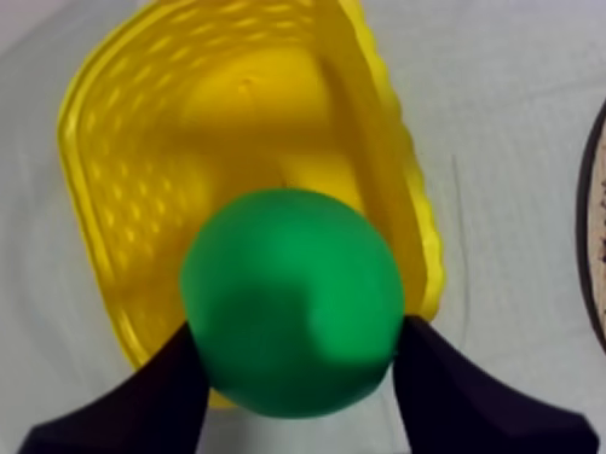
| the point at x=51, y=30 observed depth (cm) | 39.2 |
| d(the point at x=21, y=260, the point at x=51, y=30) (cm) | 23.9 |
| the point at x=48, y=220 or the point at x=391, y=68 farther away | point at x=48, y=220 |
